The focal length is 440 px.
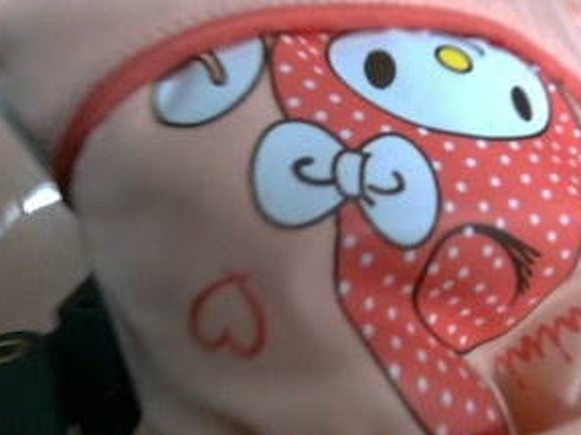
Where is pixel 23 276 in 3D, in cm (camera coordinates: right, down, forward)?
(-8.9, 2.0, 14.9)

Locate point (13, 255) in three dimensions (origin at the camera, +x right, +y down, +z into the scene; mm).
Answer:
(-93, 13, 150)

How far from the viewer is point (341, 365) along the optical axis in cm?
5.5

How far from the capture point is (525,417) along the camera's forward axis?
0.194ft

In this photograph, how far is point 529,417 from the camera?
0.059 m

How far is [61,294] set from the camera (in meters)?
0.150

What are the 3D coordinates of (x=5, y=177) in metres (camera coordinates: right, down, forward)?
(-0.099, -0.014, 0.156)

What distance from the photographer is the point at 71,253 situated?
155mm

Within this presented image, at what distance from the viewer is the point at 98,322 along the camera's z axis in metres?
0.072

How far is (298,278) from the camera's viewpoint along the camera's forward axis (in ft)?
0.182

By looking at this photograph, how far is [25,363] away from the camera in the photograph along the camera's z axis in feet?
0.211

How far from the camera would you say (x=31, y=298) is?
5.83 inches
